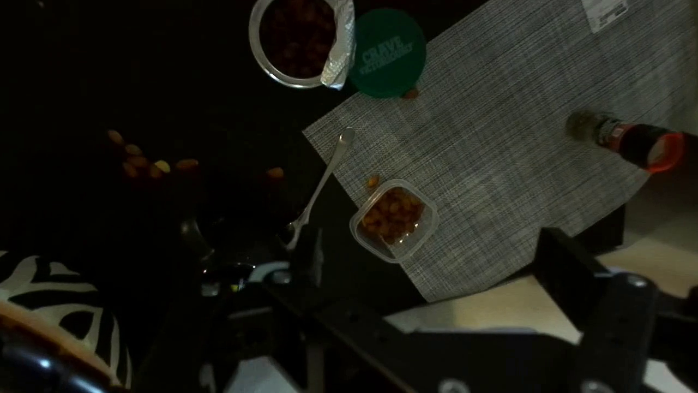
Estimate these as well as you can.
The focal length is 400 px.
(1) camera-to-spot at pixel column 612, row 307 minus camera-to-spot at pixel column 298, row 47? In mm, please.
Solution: -276 millimetres
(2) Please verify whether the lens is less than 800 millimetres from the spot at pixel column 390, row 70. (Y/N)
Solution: Y
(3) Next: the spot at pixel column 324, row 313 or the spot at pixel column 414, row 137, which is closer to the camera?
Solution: the spot at pixel column 324, row 313
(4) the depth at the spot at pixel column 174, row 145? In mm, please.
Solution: 415 millimetres
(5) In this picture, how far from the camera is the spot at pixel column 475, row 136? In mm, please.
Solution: 465 millimetres
